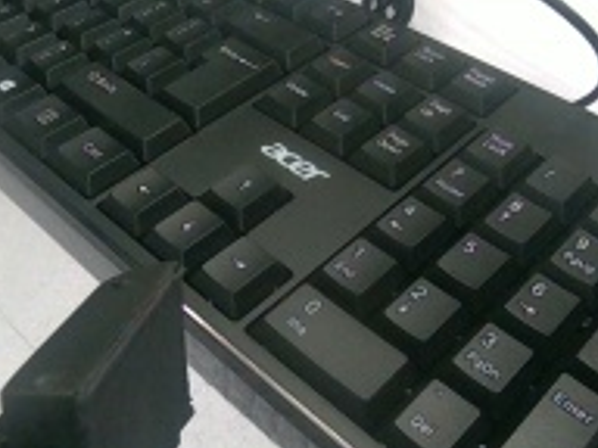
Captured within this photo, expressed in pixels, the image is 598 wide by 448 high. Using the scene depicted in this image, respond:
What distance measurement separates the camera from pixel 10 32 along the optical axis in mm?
243

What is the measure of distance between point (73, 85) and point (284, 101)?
0.07 m

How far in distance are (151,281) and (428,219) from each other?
0.10m

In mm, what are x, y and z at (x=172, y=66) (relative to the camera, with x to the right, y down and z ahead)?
(-39, -50, 221)

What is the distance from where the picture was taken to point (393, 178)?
0.18 metres

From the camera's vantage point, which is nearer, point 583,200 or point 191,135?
point 583,200

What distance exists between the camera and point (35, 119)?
0.21 metres

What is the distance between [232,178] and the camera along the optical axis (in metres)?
0.18

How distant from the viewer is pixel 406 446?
131 millimetres

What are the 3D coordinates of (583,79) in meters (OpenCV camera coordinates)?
(0.104, -0.053, 0.245)

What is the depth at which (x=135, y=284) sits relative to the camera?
91 mm

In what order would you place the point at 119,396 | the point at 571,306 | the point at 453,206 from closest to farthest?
the point at 119,396, the point at 571,306, the point at 453,206

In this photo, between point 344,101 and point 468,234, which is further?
point 344,101

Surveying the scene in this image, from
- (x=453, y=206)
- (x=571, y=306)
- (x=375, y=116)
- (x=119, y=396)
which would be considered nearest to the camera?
(x=119, y=396)

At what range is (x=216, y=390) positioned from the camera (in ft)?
0.53

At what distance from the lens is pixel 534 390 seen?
14.0 cm

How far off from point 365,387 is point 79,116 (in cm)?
12.3

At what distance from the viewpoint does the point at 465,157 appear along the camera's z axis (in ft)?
0.61

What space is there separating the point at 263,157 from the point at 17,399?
0.13m

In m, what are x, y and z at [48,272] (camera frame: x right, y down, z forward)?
(-0.069, 0.014, 0.190)

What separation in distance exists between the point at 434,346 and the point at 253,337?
41 mm

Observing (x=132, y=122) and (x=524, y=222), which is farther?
(x=132, y=122)

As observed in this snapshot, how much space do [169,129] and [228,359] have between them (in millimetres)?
77
